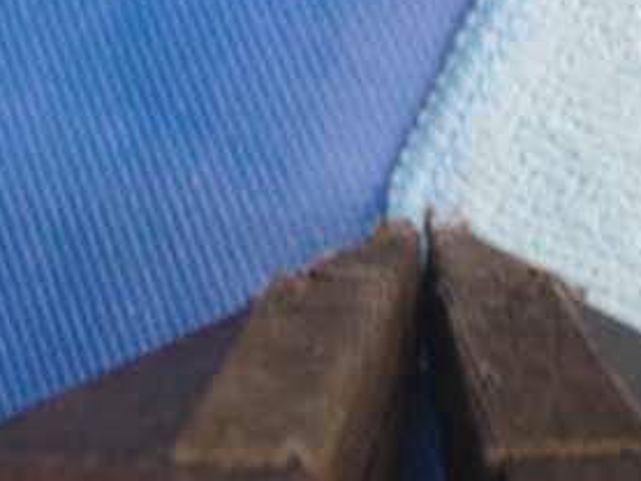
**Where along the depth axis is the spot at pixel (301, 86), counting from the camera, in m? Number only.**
0.158

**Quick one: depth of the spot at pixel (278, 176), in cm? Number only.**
15.6

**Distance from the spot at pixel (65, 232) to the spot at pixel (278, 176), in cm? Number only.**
2.3

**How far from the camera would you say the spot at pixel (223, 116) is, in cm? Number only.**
15.8

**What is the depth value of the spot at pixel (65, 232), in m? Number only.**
0.157

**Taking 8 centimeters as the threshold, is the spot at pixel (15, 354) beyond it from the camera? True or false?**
True.

